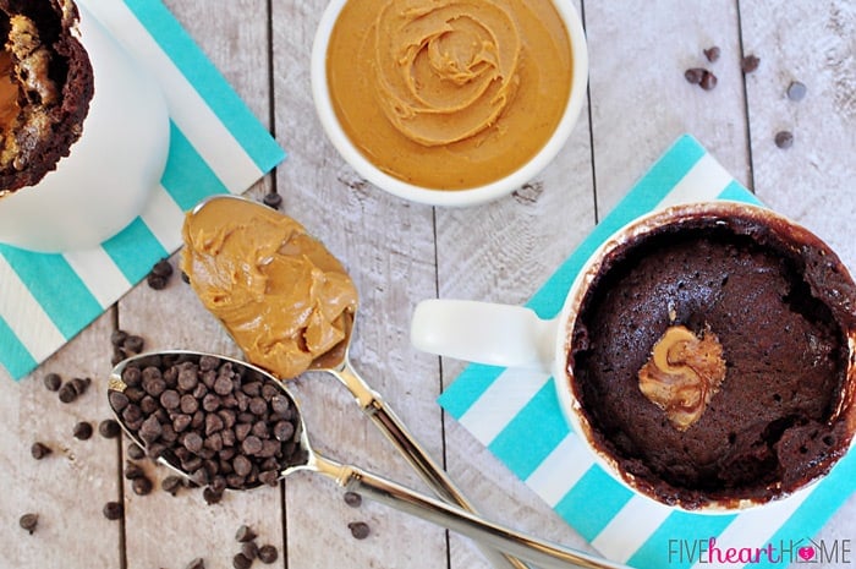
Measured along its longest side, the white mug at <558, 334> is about 12.5 cm.
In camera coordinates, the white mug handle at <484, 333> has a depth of 40.3 cm.
